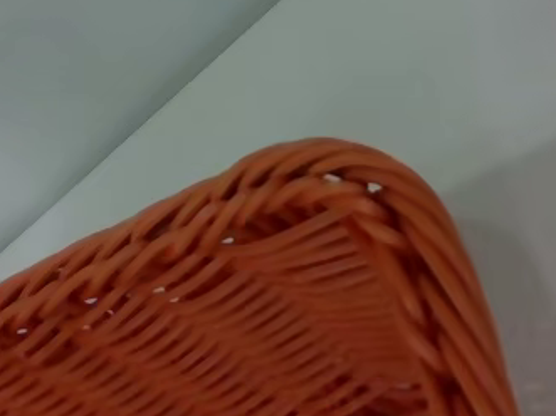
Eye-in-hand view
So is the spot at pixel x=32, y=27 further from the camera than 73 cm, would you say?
No.
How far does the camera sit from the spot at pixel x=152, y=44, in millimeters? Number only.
470
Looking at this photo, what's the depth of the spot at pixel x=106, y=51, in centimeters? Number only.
47.1
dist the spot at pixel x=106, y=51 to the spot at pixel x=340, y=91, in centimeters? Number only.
13.3
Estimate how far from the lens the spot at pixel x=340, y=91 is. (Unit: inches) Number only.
15.5
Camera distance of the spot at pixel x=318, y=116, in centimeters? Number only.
40.2
